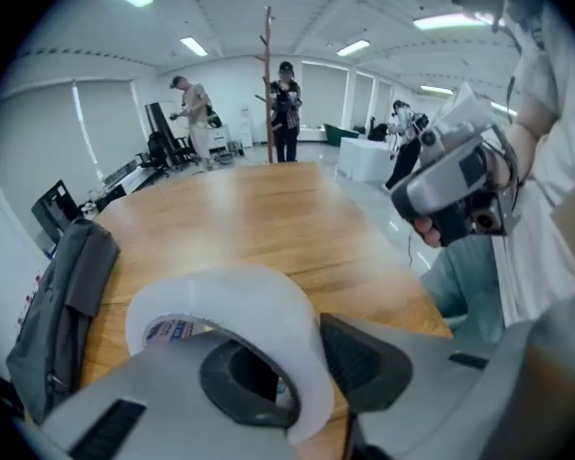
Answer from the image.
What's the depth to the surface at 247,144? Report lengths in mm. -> Approx. 3759 millimeters.
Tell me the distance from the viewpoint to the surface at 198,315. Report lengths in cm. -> Approx. 7.4 centimeters.
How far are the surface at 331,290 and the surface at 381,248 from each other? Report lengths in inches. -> Approx. 5.4 inches.
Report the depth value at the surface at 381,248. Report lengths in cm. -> Approx. 25.1 centimeters.
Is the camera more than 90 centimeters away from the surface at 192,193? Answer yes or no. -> No.
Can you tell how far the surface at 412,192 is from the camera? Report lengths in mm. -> Approx. 79 millimeters.
